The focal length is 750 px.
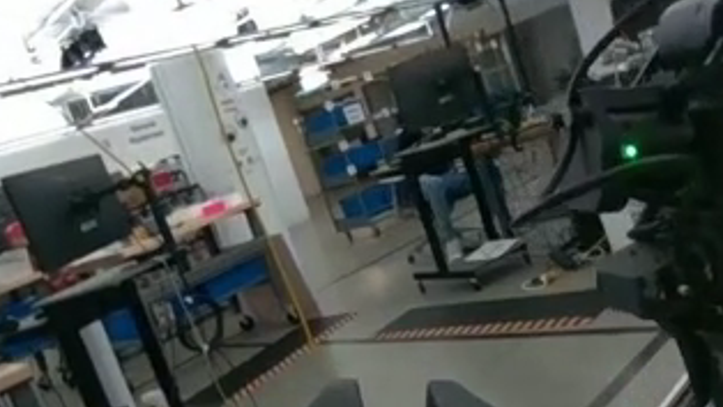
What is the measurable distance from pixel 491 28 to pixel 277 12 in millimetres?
1624

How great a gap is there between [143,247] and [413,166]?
1889 millimetres

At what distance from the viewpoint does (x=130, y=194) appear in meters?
3.574

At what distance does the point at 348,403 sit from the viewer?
9.3 cm

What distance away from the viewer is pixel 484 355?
144.00 inches

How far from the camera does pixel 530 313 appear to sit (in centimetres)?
398.8

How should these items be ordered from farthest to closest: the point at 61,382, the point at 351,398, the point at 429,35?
the point at 429,35, the point at 61,382, the point at 351,398

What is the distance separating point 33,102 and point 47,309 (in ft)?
7.717

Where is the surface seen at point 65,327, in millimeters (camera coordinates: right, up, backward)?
(-1316, -551, -3214)

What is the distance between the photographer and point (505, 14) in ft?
19.231

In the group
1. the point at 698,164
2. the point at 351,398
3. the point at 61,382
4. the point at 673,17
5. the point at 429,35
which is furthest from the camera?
the point at 429,35

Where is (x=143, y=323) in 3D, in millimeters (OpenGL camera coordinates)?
(-1082, -594, -3615)

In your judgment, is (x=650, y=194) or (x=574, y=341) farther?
(x=574, y=341)

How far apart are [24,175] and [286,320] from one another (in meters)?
2.739

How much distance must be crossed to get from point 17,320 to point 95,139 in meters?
2.388

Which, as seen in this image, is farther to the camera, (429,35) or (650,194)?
(429,35)

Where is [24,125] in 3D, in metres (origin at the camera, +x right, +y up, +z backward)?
(-2.272, 0.523, -4.978)

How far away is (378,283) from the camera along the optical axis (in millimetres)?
5680

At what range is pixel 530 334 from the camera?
3698 millimetres

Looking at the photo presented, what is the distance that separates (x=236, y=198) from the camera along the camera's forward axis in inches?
210.95

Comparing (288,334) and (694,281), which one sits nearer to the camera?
(694,281)

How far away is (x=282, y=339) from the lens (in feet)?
16.600

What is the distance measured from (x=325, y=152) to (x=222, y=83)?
0.951 metres
